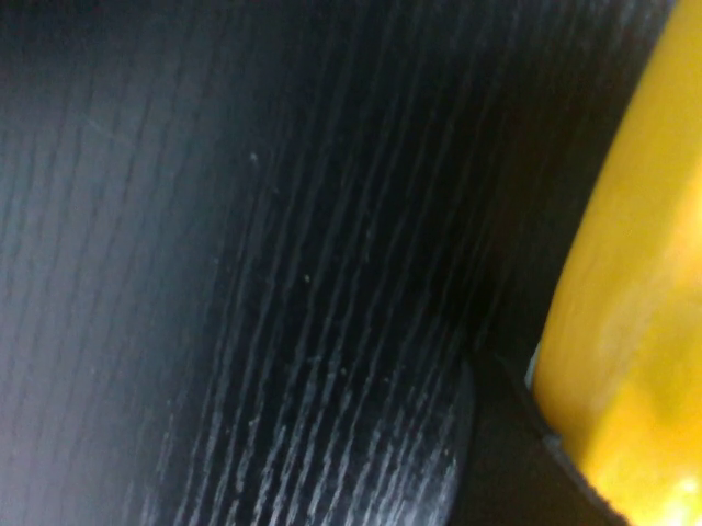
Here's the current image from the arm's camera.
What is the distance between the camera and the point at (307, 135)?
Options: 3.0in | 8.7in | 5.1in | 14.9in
5.1in
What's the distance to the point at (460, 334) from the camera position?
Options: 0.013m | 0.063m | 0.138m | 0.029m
0.138m
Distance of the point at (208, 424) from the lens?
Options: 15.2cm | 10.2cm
15.2cm
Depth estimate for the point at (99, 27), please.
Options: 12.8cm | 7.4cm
12.8cm
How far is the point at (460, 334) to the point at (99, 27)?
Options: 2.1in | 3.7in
3.7in
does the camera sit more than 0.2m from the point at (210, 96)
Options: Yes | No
No
